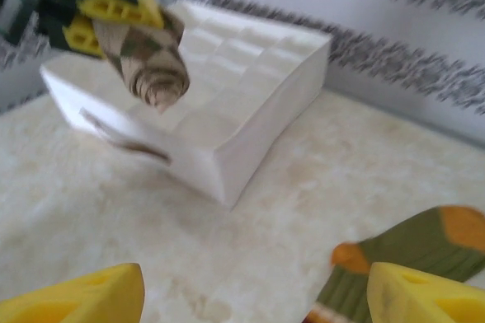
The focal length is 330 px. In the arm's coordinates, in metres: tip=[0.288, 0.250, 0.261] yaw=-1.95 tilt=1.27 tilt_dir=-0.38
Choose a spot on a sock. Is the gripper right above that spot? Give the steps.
Sock: at (449, 242)
Going straight down, the gripper lands: below the image
Offset right in the image ≈ 0.223 m
Offset up in the image ≈ 0.157 m
Image right, in the arm's axes = (cos(yaw), sin(yaw)) = (cos(-1.95), sin(-1.95)) = (-0.370, -0.929)
Image up, in the arm's axes = (-sin(yaw), cos(yaw)) = (0.929, -0.370)
Move = offset right × image right + offset up × image up = 0.223 × (-0.370, -0.929) + 0.157 × (0.929, -0.370) = (0.063, -0.265) m
New position = tip + move = (0.288, 0.250) + (0.063, -0.265) = (0.351, -0.015) m
Distance to move = √(0.063² + (-0.265)²) = 0.272 m
Lined up (within 0.02 m)? 0.272 ≥ 0.02, so no
